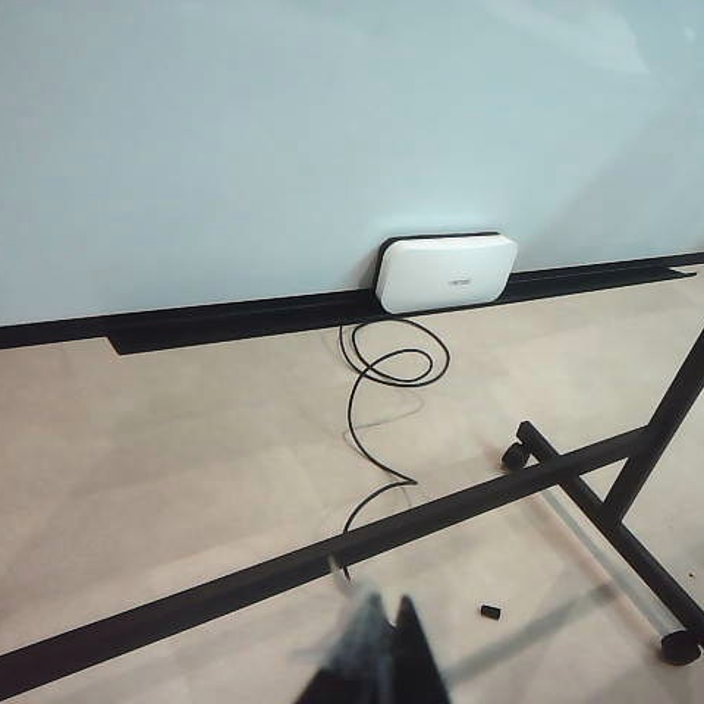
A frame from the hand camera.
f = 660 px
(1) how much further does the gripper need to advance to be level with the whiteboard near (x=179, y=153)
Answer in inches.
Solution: 13.5 in.
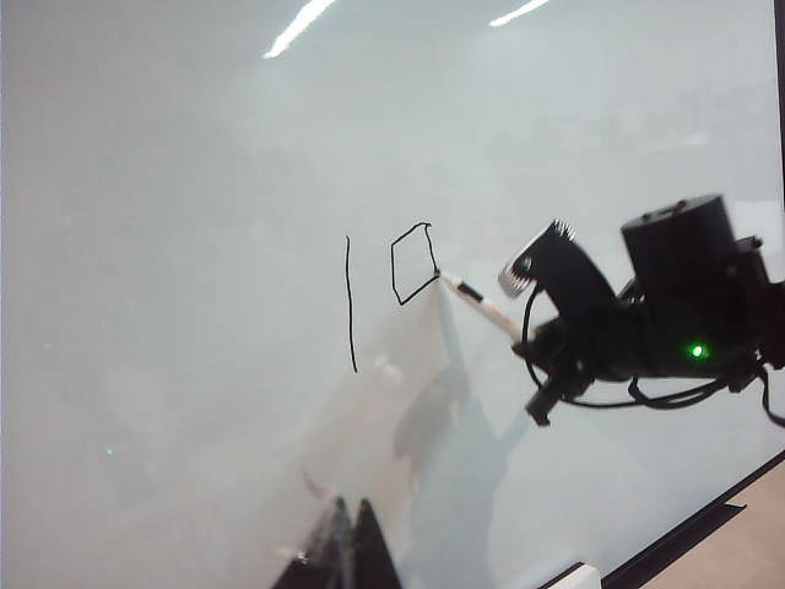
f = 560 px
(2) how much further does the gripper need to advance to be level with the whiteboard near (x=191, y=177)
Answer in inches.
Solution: 14.3 in.
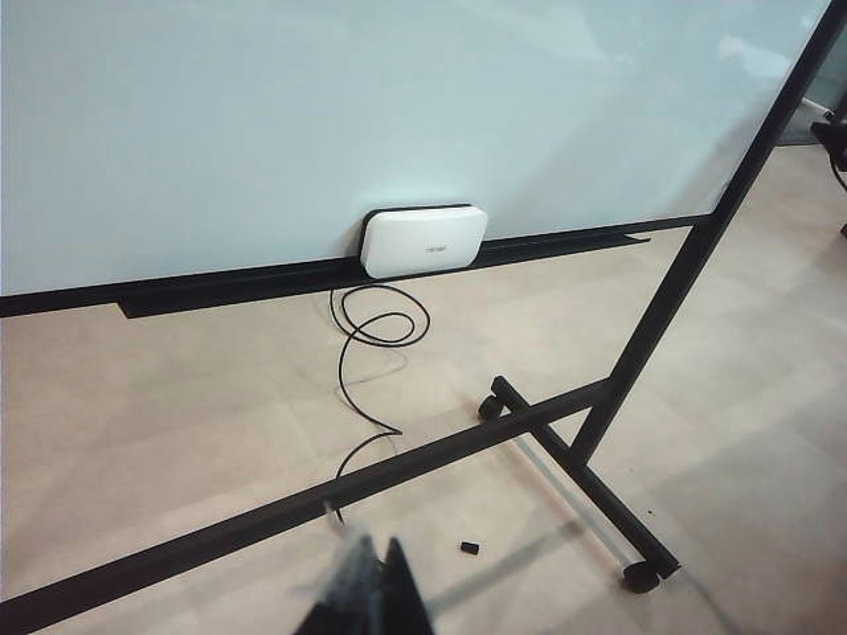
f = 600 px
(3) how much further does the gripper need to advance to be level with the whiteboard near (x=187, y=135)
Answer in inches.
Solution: 13.6 in.
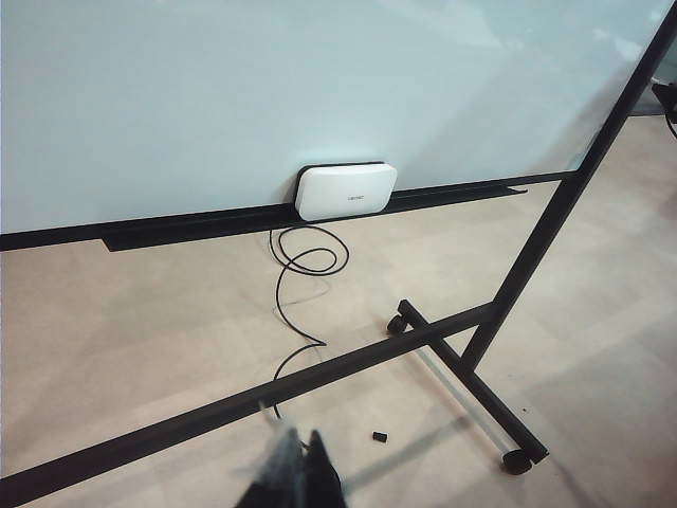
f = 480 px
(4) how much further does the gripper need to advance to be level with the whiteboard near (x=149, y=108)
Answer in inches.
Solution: 13.5 in.
